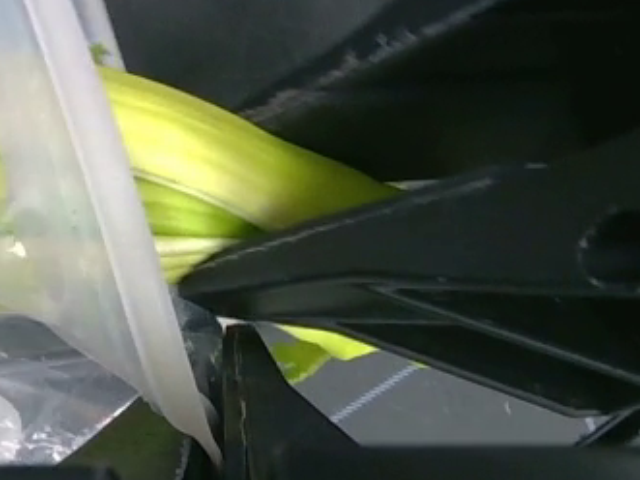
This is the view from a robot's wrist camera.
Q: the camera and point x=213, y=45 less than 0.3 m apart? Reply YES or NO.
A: YES
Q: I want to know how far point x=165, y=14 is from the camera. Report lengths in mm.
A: 220 mm from the camera.
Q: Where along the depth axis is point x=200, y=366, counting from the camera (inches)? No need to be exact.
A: That's 5 in.
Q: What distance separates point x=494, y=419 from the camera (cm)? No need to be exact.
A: It's roughly 29 cm from the lens.
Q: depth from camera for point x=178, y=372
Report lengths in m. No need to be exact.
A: It's about 0.11 m away.
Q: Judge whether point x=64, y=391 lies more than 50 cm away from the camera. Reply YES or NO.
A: NO
